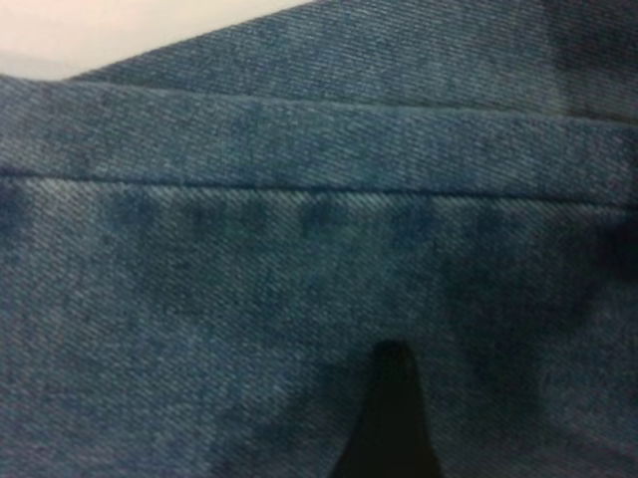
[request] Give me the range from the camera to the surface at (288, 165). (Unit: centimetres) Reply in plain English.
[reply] The camera is separated from the surface at (288, 165) by 12.6cm.
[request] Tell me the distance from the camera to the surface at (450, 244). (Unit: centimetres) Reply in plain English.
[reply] The surface at (450, 244) appears at a camera distance of 12.6cm.
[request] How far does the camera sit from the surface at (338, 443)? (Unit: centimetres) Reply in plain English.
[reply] The range from the camera to the surface at (338, 443) is 12.2cm.
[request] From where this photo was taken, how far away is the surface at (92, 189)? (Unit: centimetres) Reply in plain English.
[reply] The surface at (92, 189) is at a depth of 12.3cm.
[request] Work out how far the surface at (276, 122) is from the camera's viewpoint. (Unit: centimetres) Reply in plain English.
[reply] The distance between the lens and the surface at (276, 122) is 12.7cm.
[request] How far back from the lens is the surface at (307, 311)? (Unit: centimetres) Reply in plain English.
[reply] Looking through the camera, the surface at (307, 311) is about 12.4cm away.
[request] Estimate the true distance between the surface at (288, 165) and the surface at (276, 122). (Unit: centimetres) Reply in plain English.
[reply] A straight line from the surface at (288, 165) to the surface at (276, 122) would be 0.9cm long.
